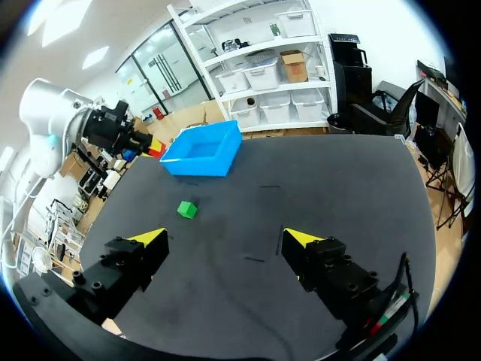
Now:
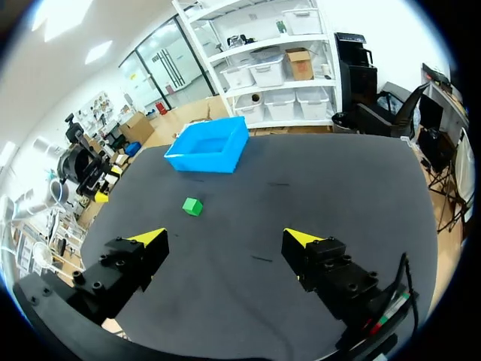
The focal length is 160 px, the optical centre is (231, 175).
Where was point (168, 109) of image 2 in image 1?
[165, 114]
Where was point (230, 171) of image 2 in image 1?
[223, 175]
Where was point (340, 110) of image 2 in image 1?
[335, 111]
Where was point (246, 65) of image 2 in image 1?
[241, 68]
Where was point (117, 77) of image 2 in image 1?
[114, 82]
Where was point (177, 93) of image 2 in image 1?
[174, 98]
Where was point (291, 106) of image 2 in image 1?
[287, 108]
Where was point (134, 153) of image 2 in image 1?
[131, 159]
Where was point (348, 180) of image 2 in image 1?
[342, 179]
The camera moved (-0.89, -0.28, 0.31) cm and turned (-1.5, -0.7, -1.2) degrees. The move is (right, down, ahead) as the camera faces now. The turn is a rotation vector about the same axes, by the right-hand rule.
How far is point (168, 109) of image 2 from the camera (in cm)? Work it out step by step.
Same point in image 1: (165, 114)
Lens distortion: too large to triangulate
Estimated depth: about 400.2 cm
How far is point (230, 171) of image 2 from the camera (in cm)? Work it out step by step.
Same point in image 1: (223, 175)
Lens distortion: small
Corrected for the turn = (223, 175) rotated by (1.5, 0.7, 1.2) degrees = (225, 171)
Shift in x = 225 - 230 = -5 px, too small to triangulate
Estimated depth: about 40.4 cm
